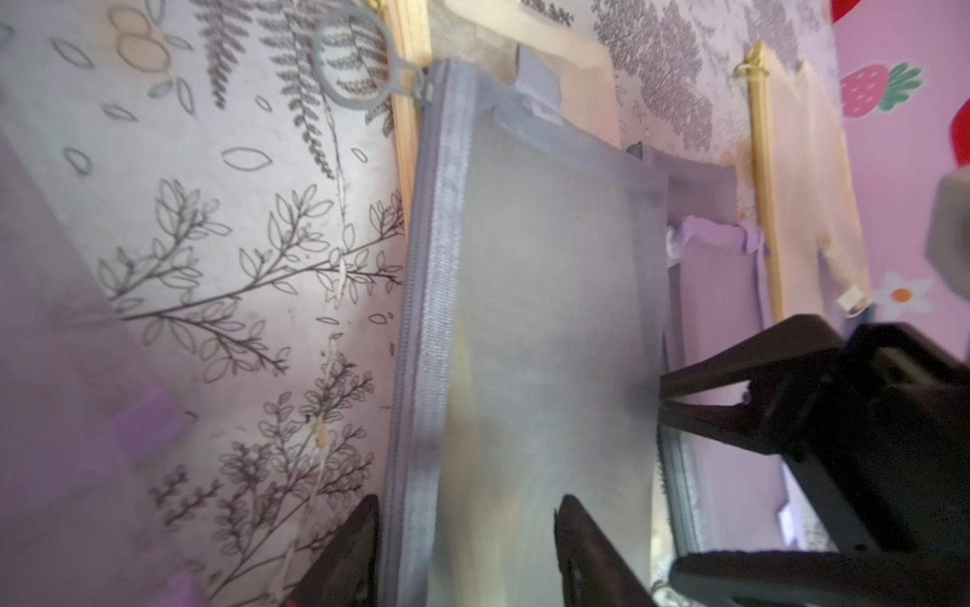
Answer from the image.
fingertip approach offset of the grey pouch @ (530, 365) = 4.2 centimetres
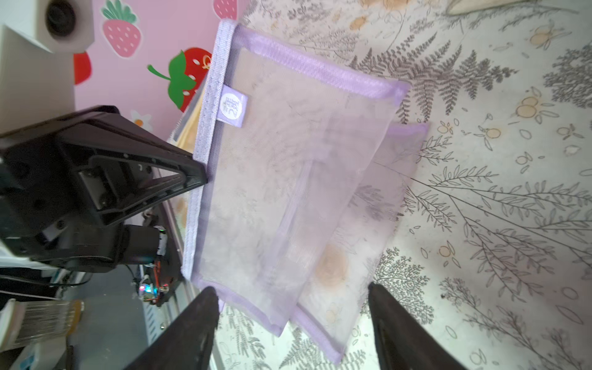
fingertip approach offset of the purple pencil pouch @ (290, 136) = 6.9 centimetres
